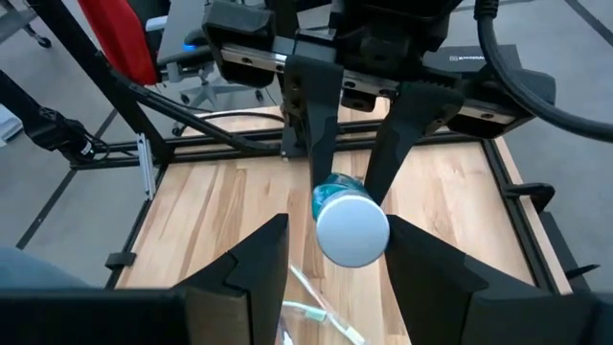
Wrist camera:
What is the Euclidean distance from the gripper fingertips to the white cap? 0.7 inches away.
